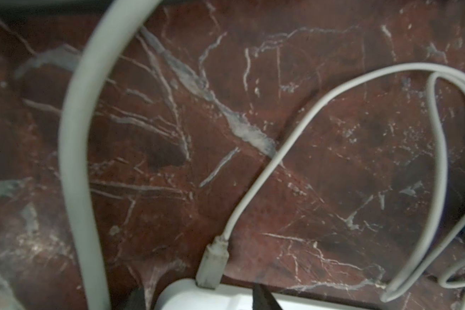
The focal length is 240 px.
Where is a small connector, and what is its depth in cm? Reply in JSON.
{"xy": [215, 255], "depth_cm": 9.8}
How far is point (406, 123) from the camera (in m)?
0.12
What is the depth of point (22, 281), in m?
0.08
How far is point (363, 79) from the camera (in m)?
0.11
